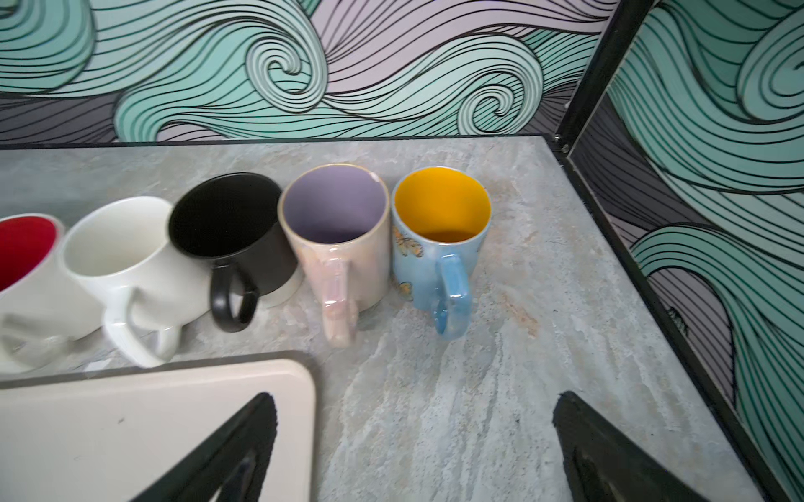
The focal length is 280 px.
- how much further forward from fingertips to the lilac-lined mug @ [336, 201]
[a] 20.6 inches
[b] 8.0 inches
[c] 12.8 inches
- b
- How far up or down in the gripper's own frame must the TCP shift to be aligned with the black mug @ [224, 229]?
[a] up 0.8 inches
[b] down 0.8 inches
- b
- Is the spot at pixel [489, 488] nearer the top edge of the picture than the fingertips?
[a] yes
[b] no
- b
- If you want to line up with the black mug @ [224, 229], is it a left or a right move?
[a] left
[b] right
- a
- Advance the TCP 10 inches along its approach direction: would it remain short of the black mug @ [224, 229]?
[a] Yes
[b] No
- b
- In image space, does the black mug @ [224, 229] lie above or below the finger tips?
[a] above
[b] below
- a
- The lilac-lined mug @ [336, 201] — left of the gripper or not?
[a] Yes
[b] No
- a
